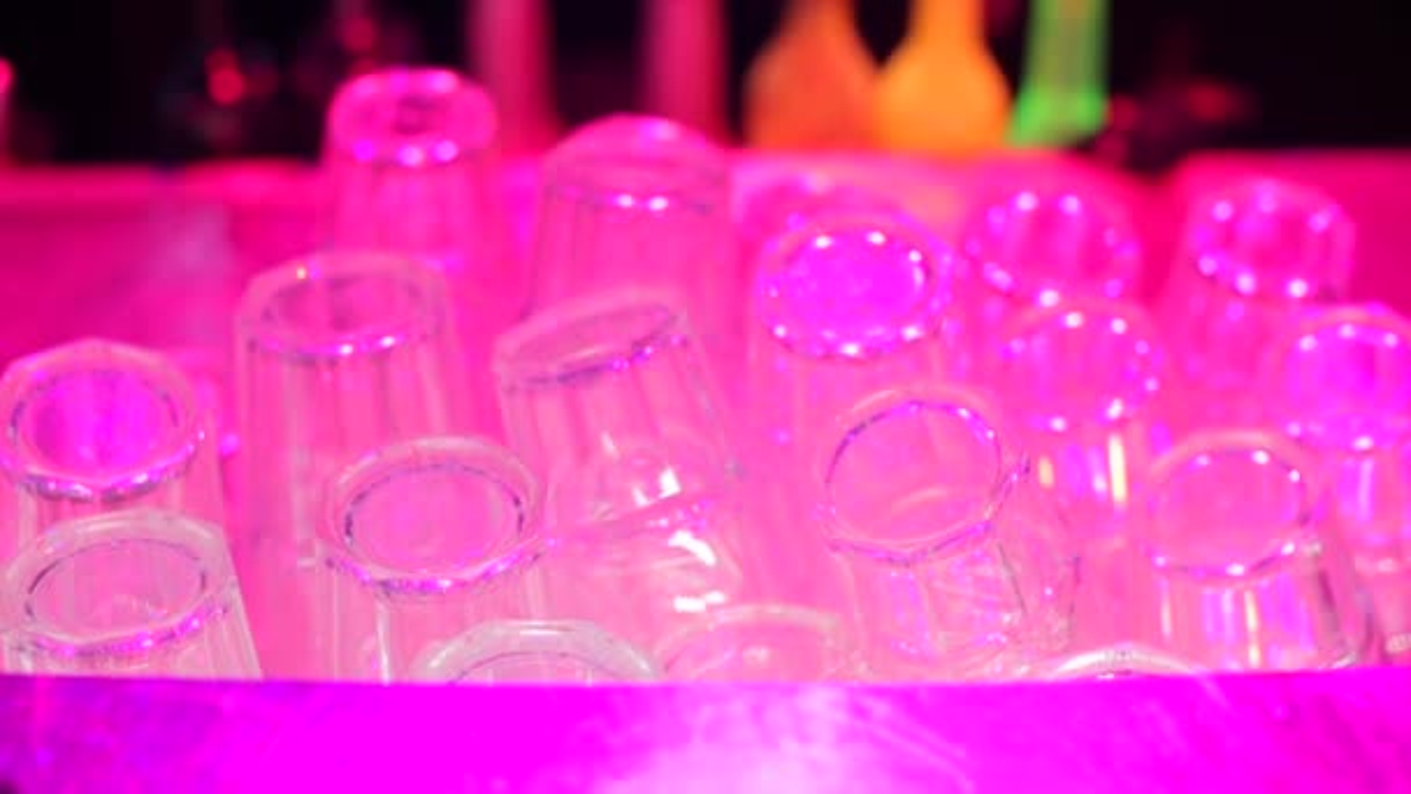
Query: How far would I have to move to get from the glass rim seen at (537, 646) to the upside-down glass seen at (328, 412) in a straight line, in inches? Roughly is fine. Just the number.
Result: 7
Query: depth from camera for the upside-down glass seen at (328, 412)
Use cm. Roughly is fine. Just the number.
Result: 88
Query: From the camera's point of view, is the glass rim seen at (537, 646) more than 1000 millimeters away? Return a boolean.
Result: False
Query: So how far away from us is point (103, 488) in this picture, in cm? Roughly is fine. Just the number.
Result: 81
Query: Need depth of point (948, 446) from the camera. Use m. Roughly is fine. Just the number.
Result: 0.82
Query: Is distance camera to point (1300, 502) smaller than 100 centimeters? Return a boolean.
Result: True
